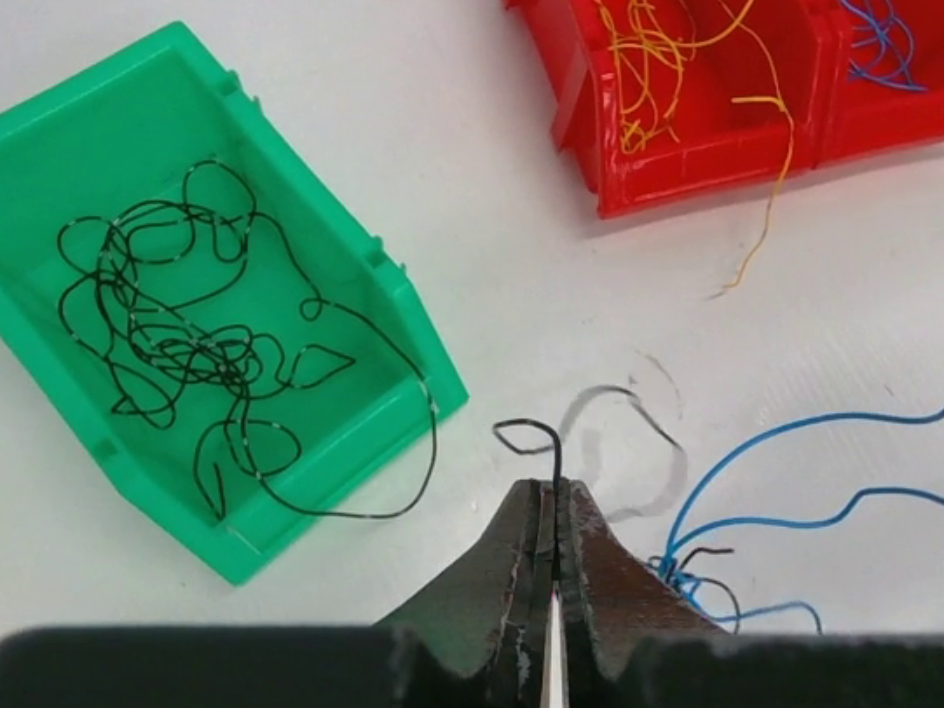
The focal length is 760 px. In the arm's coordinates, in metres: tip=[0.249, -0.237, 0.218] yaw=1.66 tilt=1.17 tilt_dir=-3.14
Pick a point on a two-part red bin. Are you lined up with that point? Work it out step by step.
Two-part red bin: at (855, 117)
Where the gripper would land, going straight down: (472, 571)
Gap right in the picture ≈ 0.182 m
Gap up in the picture ≈ 0.228 m
Picture right, in the arm's axes = (cos(yaw), sin(yaw)) = (cos(1.66), sin(1.66)) = (-0.089, 0.996)
Picture up, in the arm's axes = (-sin(yaw), cos(yaw)) = (-0.996, -0.089)
Move = gap right × picture right + gap up × picture up = 0.182 × (-0.089, 0.996) + 0.228 × (-0.996, -0.089) = (-0.243, 0.161) m
New position = tip + move = (0.249, -0.237) + (-0.243, 0.161) = (0.006, -0.076) m
Distance to move = √((-0.243)² + 0.161²) = 0.291 m
Lined up (within 0.02 m)? 0.291 ≥ 0.02, so no
